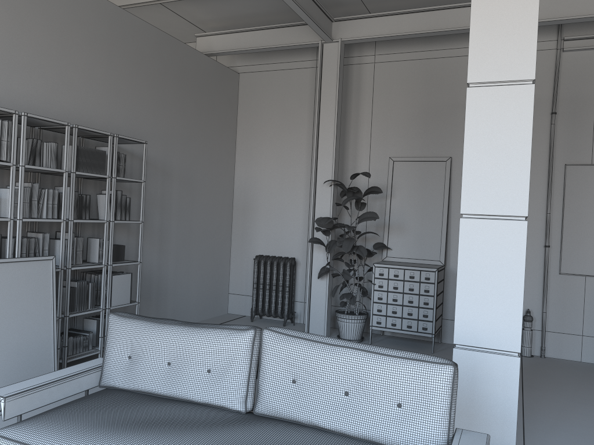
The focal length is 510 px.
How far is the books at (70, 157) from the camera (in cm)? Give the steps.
Edges: (70, 145), (68, 170)
Actual size ≈ 22.8 cm
Size in the image = sqrt((70 - 68)^2 + (170 - 145)^2) = 25 px
Distance = focal length * actual size / size in the image = 510 * 22.8 / 25 = 465.1 cm
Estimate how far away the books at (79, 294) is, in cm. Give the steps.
Edges: (78, 280), (78, 311)
Actual size ≈ 29.6 cm
Size in the image = 311 - 280 = 31 px
Distance = focal length * actual size / size in the image = 510 * 29.6 / 31 = 487.0 cm
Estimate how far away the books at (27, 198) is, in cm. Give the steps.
Edges: (26, 183), (26, 218)
Actual size ≈ 29.7 cm
Size in the image = 218 - 183 = 35 px
Distance = focal length * actual size / size in the image = 510 * 29.7 / 35 = 432.8 cm
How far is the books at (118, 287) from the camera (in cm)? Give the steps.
Edges: (119, 271), (119, 305)
Actual size ≈ 34.1 cm
Size in the image = 305 - 271 = 34 px
Distance = focal length * actual size / size in the image = 510 * 34.1 / 34 = 511.5 cm
